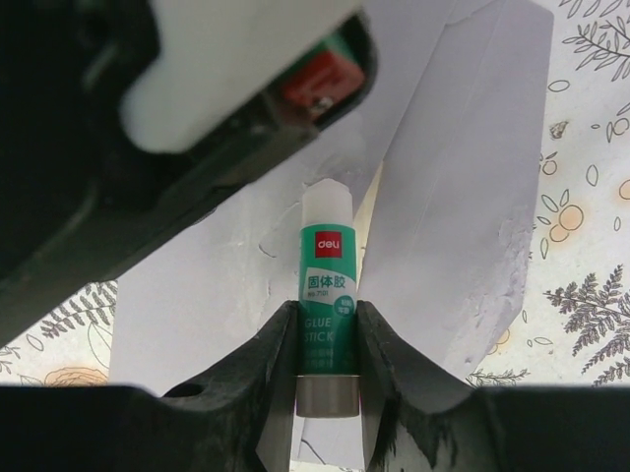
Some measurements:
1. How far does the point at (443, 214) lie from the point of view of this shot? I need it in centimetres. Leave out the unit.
16.4
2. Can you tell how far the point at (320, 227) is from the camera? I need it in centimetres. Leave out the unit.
13.6
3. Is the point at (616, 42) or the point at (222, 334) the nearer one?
point at (616, 42)
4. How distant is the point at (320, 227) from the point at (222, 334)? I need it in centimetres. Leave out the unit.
7.9
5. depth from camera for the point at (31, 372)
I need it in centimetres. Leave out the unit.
19.4
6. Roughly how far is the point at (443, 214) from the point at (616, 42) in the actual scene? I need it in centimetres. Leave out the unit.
8.1
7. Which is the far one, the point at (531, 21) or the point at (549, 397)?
point at (531, 21)
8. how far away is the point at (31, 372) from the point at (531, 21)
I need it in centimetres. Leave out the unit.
24.5
